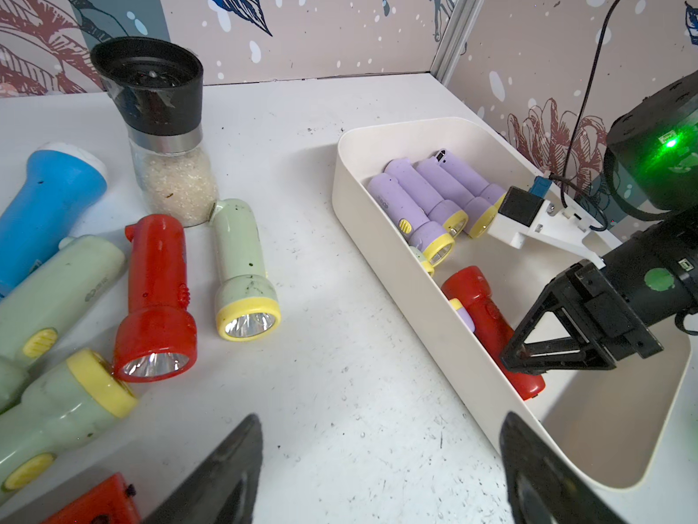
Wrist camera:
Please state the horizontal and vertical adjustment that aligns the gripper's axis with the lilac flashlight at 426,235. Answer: 5.0 centimetres to the right and 3.5 centimetres down
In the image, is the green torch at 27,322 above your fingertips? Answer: Yes
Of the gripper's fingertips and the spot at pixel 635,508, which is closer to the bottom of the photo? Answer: The spot at pixel 635,508
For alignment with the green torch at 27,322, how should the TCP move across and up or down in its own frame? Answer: 21.1 centimetres to the left and 2.5 centimetres down
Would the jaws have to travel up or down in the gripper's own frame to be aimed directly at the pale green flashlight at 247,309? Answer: Down
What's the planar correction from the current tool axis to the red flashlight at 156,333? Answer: 14.1 centimetres to the left and 3.8 centimetres down
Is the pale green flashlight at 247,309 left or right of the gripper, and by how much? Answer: 9.4 centimetres to the left
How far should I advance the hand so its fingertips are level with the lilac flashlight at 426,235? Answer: Around 22.7 centimetres
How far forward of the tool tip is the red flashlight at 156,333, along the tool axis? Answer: Around 8.5 centimetres
